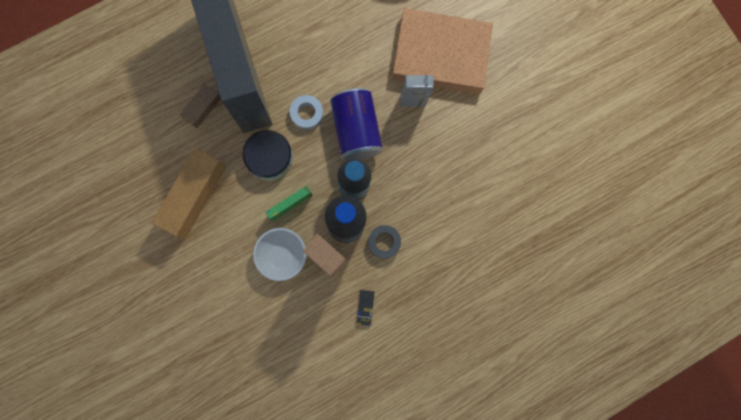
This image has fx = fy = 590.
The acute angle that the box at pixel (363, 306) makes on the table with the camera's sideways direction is 84°.
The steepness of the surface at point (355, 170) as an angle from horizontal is 0°.
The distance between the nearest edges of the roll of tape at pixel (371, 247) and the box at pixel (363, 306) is 5.9cm.
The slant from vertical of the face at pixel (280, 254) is 90°.
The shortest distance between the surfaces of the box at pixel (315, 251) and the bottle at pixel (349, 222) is 1.8cm.
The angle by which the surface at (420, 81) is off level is 0°.
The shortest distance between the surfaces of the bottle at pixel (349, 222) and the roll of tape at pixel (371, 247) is 1.3cm.
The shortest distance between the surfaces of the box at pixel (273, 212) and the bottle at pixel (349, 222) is 4.4cm.
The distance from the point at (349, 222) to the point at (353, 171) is 8.2cm.
